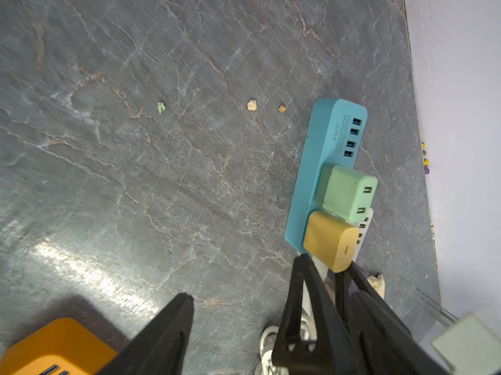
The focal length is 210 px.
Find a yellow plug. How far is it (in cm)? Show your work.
Pixel: (330, 237)
Edges: (320, 260), (340, 219)
Size in pixels = √((340 − 320)² + (260 − 219)²) = 46 px
True size ≈ 4.2 cm
Distance = focal length × true size ÷ size in pixels = 210 × 4.2 ÷ 46 = 19.2 cm
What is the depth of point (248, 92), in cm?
19.1
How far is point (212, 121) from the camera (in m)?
0.184
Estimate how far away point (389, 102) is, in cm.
27.7
